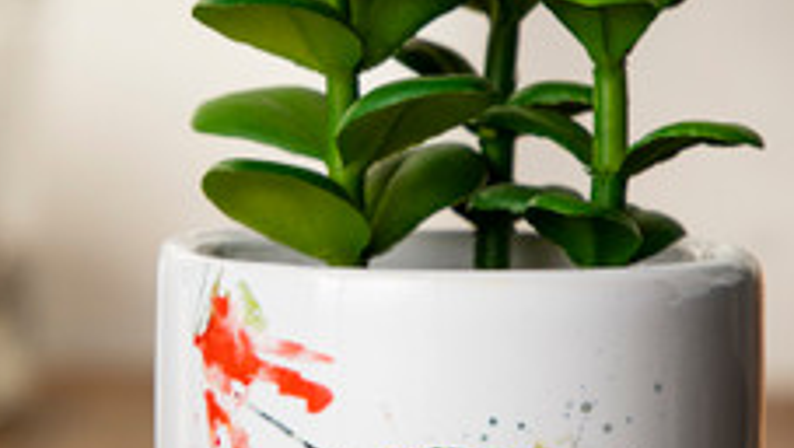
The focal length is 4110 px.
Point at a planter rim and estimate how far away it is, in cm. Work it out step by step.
Pixel: (456, 271)
Opposite edges: (162, 250), (757, 271)
Apparent span = √((757 − 162)² + (271 − 250)²) = 595 px
Real span ≈ 7.2 cm
Distance = focal length × real span / apparent span = 4110 × 7.2 / 595 = 49.7 cm
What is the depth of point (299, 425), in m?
0.479
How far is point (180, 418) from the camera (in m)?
0.495
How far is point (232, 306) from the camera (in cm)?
48.6
